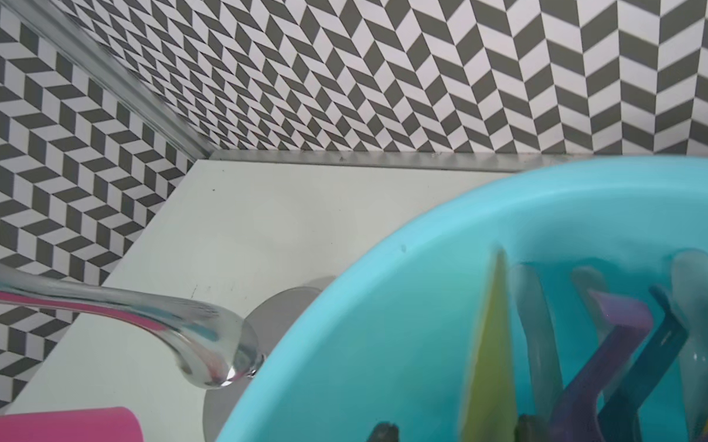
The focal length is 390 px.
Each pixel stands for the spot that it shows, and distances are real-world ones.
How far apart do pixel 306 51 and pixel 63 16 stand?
14.66 inches

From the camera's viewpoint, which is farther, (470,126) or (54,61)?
(54,61)

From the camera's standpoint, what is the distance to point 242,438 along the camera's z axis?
4.88 inches

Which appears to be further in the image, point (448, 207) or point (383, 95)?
point (383, 95)

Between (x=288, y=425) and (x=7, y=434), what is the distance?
0.531 feet

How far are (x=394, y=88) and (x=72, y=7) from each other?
42.9cm

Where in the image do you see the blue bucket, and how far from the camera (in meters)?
[358,328], 0.133 meters

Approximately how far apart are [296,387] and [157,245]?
0.532m

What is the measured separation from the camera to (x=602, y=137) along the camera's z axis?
0.304m

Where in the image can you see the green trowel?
(484,390)

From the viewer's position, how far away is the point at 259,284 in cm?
45.4

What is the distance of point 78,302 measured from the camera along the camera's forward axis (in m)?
0.241

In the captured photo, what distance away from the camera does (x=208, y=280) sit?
1.645ft

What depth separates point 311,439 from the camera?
0.132m

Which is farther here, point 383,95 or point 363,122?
point 363,122

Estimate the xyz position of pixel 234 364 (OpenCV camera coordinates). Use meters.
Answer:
(-0.077, 0.091, 0.292)

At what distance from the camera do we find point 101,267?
2.230 ft

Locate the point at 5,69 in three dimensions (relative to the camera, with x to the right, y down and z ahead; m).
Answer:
(-0.419, -0.176, 0.576)

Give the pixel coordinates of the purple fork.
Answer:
(578,425)

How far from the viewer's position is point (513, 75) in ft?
0.996
